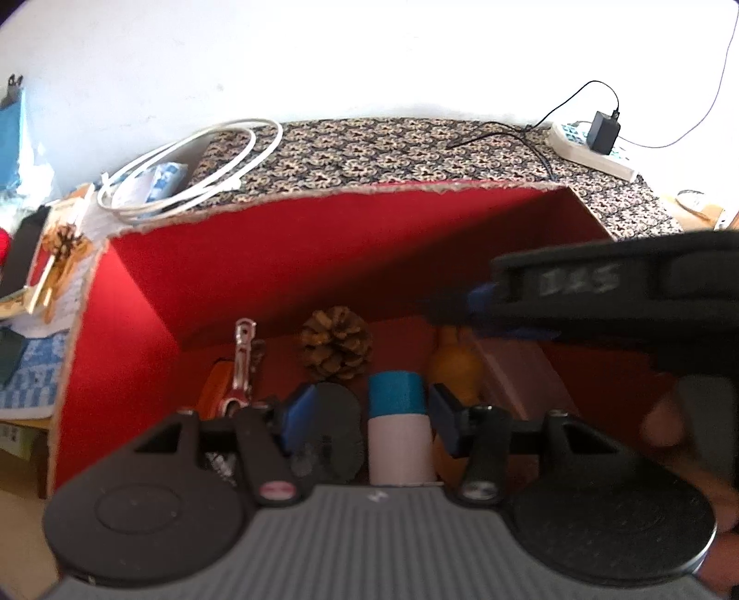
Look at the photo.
The estimated depth of the point at (158, 337) from the camera is 19.3 centimetres.
Comparing how far the pine cone at (336, 344) and the point at (486, 136) are from the camera, the nearer is the pine cone at (336, 344).
Along the optical axis, the cloth at (393, 152) is offset behind the red cardboard box at (259, 272) by 23.4 centimetres.
In camera coordinates, the pale flat box at (522, 374) has a depth of 22.4 centimetres.
The range from the camera to the blue cap at (397, 394) is 20.9 centimetres.
The estimated depth of the metal clip at (243, 355) from the camera is 21.3 centimetres.
From the look of it, the point at (500, 499) is 5.6 centimetres from the camera.
